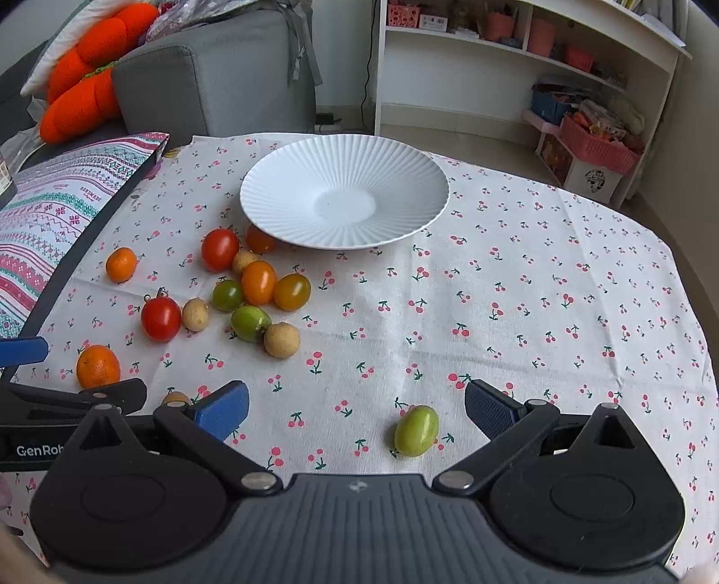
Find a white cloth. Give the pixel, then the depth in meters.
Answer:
(516, 292), 0.295 meters

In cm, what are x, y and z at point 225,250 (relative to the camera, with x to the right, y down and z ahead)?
(-11.9, -5.1, 28.7)

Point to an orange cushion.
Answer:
(83, 81)

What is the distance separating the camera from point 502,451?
0.210ft

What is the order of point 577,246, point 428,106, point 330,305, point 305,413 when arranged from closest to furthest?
1. point 305,413
2. point 330,305
3. point 577,246
4. point 428,106

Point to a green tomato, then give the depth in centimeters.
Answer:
(416, 430), 20.1 centimeters

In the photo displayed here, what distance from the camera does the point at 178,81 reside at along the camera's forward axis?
380 mm

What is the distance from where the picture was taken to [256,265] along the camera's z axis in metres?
0.272

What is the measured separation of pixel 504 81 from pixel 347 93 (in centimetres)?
65.2

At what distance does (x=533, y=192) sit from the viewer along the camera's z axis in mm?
397

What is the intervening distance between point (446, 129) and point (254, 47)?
979mm

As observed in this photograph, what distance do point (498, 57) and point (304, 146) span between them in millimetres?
1157

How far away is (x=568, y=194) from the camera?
402 mm

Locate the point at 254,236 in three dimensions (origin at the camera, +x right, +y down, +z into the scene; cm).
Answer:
(-9.8, -6.7, 30.6)

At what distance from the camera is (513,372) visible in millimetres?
244

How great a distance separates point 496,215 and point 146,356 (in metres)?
0.398

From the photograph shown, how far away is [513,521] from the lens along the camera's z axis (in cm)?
4.2

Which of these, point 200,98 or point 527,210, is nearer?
point 527,210

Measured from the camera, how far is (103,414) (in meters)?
0.066

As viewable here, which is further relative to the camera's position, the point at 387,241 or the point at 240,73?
the point at 240,73
